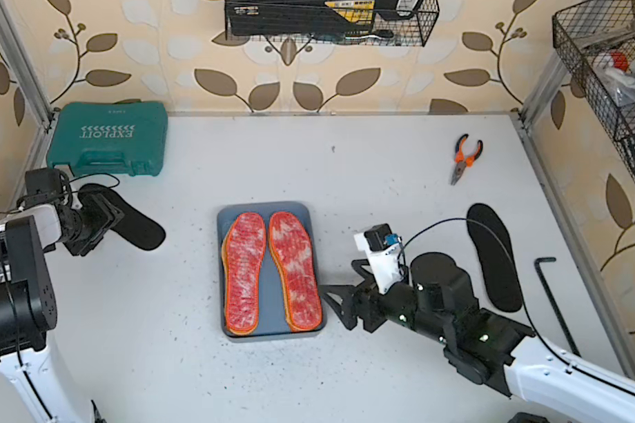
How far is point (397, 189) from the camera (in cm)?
109.8
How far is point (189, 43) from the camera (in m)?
1.105
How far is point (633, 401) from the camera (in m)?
0.485
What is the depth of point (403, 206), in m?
1.069
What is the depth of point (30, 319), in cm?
51.7
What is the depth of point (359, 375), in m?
0.853
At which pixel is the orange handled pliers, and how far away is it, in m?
(462, 160), 1.131 m
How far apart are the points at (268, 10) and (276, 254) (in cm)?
44.5
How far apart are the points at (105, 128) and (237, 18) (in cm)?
44.6
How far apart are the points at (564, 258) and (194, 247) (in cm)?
73.4
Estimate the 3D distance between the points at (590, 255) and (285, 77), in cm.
74.5
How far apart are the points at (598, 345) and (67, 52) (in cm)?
118.2
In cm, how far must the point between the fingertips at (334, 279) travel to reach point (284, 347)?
16.9
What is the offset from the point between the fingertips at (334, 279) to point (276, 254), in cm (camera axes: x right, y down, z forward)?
-8.6, -1.4, 15.6
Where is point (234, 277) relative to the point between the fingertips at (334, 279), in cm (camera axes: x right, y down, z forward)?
-16.5, 2.2, 11.9
